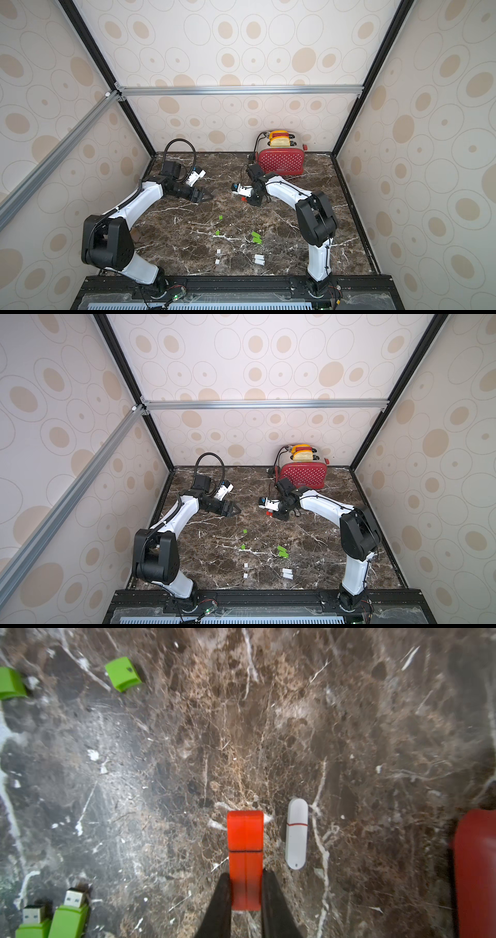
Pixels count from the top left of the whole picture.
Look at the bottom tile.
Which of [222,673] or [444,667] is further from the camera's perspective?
[444,667]

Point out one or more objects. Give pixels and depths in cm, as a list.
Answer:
- green drives (69, 916): 13.5 cm
- red usb drive (244, 842): 8.0 cm
- white capped drive (296, 833): 15.5 cm

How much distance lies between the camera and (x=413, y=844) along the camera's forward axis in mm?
182

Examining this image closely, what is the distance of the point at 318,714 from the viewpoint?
15.9 centimetres

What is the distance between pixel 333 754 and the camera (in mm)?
164

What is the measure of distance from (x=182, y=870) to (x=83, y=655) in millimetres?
177

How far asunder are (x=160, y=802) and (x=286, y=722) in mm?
128

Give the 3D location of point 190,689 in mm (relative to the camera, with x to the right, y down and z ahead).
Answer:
(-47, -72, 143)

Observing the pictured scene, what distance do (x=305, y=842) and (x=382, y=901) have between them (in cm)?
11.4

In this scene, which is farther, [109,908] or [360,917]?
[360,917]

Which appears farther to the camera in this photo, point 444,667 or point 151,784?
point 444,667

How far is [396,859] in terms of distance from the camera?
0.18 metres

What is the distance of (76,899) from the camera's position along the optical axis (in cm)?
13.6

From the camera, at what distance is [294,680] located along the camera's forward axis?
154 mm

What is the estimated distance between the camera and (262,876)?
0.290ft

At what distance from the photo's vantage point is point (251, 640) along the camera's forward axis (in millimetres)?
147

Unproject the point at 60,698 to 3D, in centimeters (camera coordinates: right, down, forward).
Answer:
(-14.2, -5.9, 13.2)

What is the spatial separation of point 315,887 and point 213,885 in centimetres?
9.9
